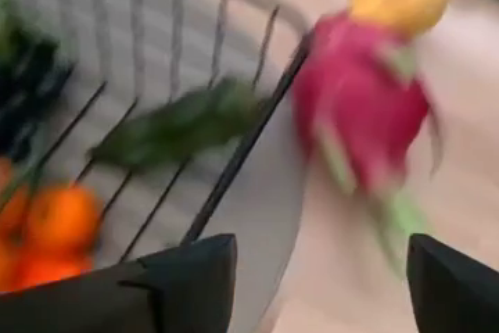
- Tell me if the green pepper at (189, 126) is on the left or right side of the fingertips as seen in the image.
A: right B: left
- B
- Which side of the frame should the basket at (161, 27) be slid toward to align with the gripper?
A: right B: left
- A
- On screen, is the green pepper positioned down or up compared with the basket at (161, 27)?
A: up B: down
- B
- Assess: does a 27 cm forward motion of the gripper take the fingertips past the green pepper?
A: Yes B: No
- A
